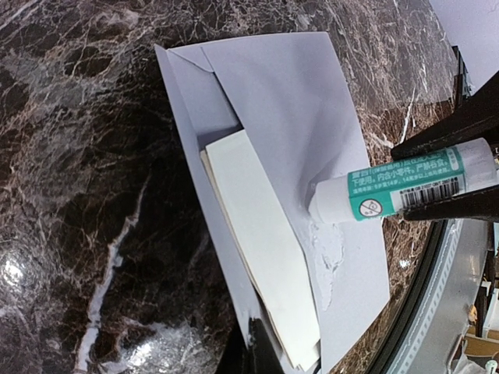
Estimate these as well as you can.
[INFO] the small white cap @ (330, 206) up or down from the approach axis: up
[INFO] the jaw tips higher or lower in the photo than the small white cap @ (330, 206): lower
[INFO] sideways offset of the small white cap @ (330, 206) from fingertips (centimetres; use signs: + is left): -3.6
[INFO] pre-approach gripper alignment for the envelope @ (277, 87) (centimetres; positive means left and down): -1.5, -8.1
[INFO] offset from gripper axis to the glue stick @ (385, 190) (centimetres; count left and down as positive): -5.5, -4.6
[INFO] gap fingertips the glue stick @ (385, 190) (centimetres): 7.6
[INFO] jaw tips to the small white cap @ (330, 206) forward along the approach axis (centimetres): 3.9
